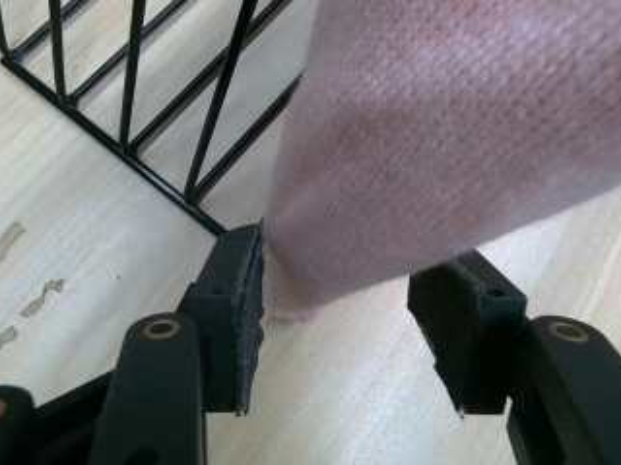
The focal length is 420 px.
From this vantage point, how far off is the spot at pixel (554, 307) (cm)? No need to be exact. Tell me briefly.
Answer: From the viewpoint of this photo, the spot at pixel (554, 307) is 19 centimetres away.
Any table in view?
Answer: yes
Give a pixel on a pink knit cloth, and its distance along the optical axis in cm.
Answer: (472, 136), 5 centimetres
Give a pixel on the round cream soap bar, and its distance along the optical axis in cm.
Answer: No round cream soap bar in view, so I can't say.
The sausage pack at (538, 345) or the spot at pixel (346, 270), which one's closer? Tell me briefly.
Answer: This photo doesn't show any sausage pack.
